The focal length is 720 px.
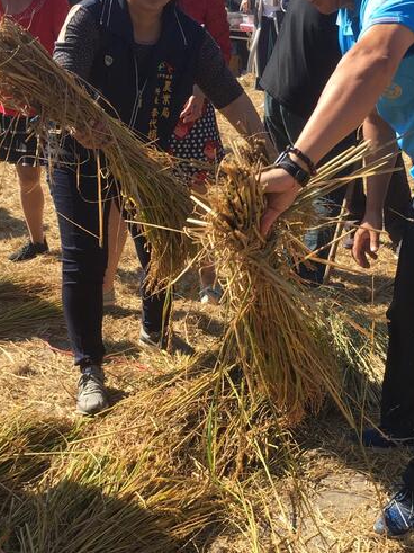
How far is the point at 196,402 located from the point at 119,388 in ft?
1.68

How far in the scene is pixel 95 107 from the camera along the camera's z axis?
235 centimetres

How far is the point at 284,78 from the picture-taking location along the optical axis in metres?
3.29

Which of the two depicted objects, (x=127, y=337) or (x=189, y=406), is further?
(x=127, y=337)

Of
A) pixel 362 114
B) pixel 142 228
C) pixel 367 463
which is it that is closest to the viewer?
pixel 362 114

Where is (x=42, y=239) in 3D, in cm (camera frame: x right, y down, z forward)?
(-95, -21, 425)

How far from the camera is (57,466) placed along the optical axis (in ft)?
7.43

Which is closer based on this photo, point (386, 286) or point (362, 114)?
point (362, 114)

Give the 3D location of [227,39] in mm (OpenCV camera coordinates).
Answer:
(107, -1162, 3639)

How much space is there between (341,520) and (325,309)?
0.93 m

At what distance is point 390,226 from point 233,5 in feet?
38.7

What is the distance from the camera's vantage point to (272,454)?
2327 millimetres

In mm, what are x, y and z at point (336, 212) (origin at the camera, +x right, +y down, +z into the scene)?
(637, -311, 3505)

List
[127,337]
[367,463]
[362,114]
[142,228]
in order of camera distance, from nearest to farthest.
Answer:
[362,114] → [367,463] → [142,228] → [127,337]

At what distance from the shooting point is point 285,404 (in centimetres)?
231

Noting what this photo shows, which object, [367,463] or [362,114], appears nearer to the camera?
[362,114]

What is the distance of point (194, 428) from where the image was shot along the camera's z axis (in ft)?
7.66

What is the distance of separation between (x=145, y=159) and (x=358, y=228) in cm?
76

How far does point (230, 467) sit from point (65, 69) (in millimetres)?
1380

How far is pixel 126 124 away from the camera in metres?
2.66

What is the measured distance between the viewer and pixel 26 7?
3.61 m

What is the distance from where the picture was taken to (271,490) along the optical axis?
7.16ft

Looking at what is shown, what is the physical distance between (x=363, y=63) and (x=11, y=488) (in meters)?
1.55
